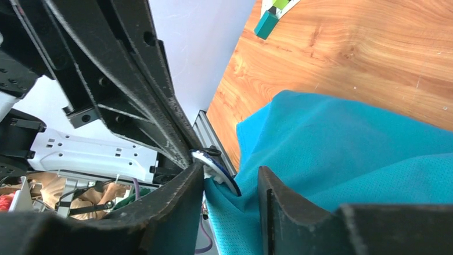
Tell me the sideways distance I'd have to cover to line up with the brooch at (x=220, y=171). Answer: Left: 0.005 meters.
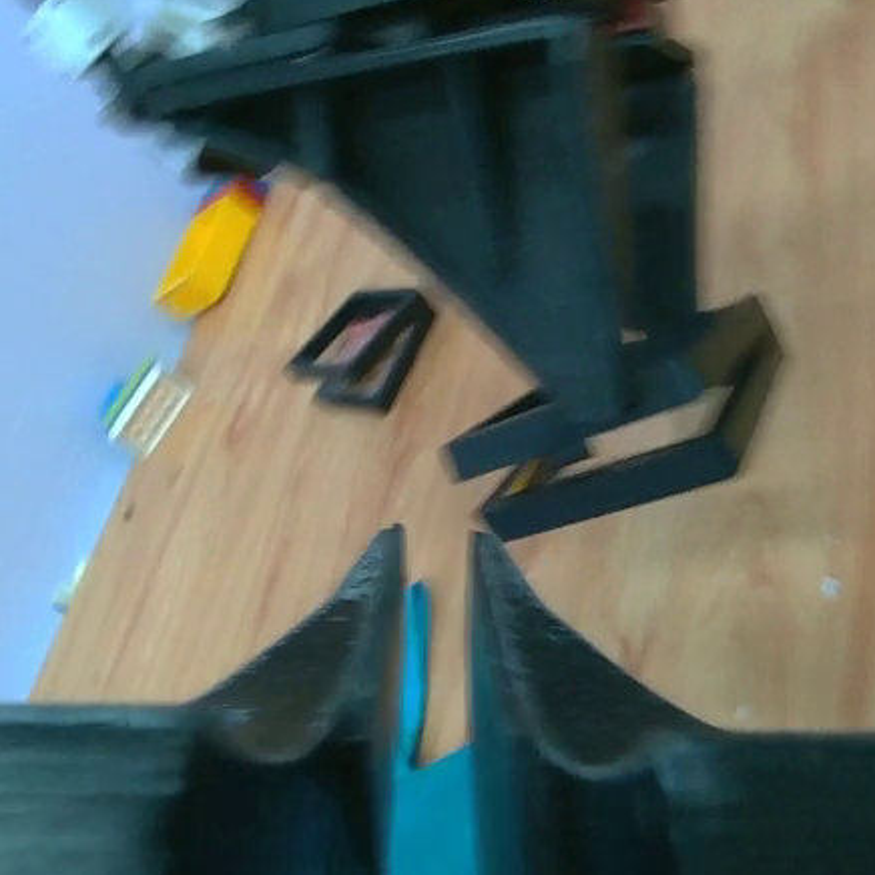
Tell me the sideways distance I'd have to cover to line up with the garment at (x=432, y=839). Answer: Left: 0.004 meters.
